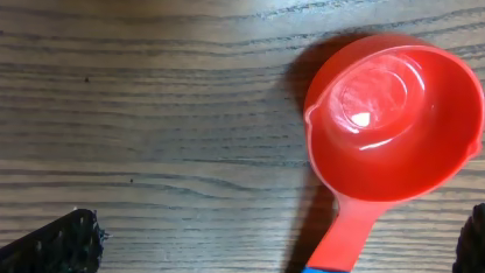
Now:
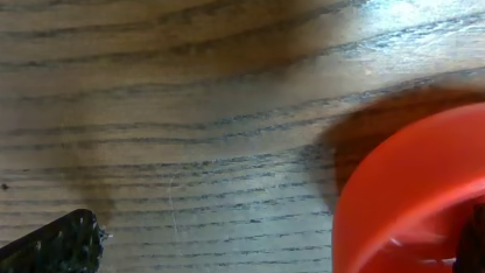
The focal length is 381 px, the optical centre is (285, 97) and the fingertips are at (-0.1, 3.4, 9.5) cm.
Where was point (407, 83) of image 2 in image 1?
[350, 29]
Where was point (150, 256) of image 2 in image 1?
[178, 139]
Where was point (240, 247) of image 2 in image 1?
[240, 134]
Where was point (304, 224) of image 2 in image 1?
[283, 118]
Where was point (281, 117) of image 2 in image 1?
[278, 43]
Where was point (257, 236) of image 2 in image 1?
[252, 126]
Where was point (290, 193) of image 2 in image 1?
[277, 95]
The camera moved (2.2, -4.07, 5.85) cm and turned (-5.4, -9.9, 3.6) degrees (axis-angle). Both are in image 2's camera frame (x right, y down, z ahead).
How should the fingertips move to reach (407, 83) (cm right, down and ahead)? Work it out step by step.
In image 1: (350, 29)
Lens distortion: small
Without the rotation = (350, 29) rotated by (5.4, 9.9, -3.6) degrees = (417, -19)
Parallax in y = -19 − 83 = -102 px
Pixels from centre = -19 − 97 = -116 px
Depth = (focal length × move down − pixels from centre × move ahead) / parallax = (381 × (-4.07) − (-116) × 5.85) / (-102) = (-1550.67 − (-678.6)) / (-102) = -872.07 / (-102) = 8.5 cm
Right of the camera = (x − centre x) × depth / focal length = (407 − 285) × 8.5 / 381 = 2.7 cm
Down from the camera = (y − centre y) × depth / focal length = (83 − 97) × 8.5 / 381 = -0.3 cm
From the fingertips = (right, down, depth) − fingertips = (2.7, -0.3, 8.5) − (-0.1, 3.4, 9.5) = (2.8, -3.7, -1.0) cm
Is that point where the fingertips would close? no
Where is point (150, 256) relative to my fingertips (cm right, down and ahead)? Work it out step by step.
In image 1: (178, 139)
Lens distortion: small
Without the rotation = (178, 139) rotated by (5.4, 9.9, -3.6) degrees = (248, 106)
Parallax in y = 106 − 256 = -150 px
Pixels from centre = 106 − 97 = 9 px
Depth = (focal length × move down − pixels from centre × move ahead) / parallax = (381 × (-4.07) − 9 × 5.85) / (-150) = (-1550.67 − 52.65) / (-150) = -1603.32 / (-150) = 10.7 cm
Right of the camera = (x − centre x) × depth / focal length = (150 − 285) × 10.7 / 381 = -3.8 cm
Down from the camera = (y − centre y) × depth / focal length = (256 − 97) × 10.7 / 381 = 4.5 cm
From the fingertips = (right, down, depth) − fingertips = (-3.8, 4.5, 10.7) − (-0.1, 3.4, 9.5) = (-3.7, 1.1, 1.2) cm
Is that point where the fingertips would close? maybe
